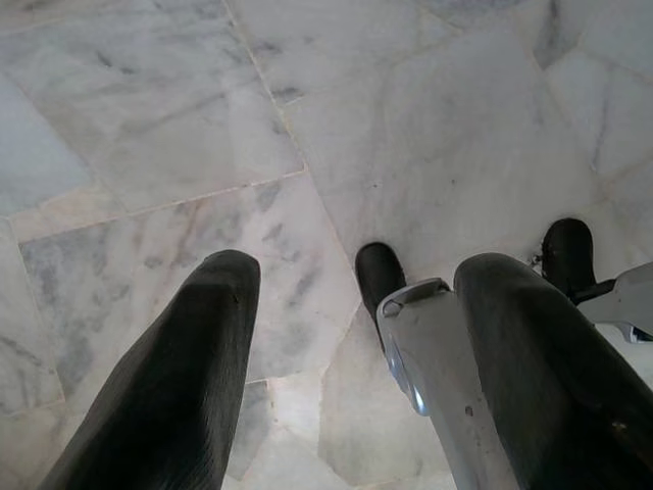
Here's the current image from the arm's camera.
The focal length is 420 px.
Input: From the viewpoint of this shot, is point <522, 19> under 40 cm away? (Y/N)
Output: N
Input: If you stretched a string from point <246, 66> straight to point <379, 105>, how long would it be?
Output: 21 cm
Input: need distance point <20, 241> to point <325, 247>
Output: 49 cm
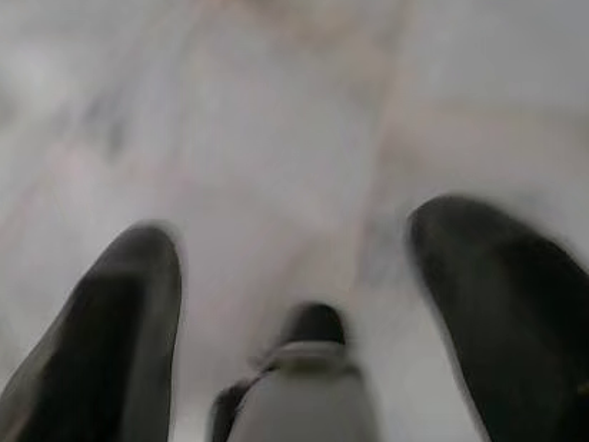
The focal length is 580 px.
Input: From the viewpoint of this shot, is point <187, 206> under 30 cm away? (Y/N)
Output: N
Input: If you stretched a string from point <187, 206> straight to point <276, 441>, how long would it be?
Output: 59 cm
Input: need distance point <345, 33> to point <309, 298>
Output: 30 cm
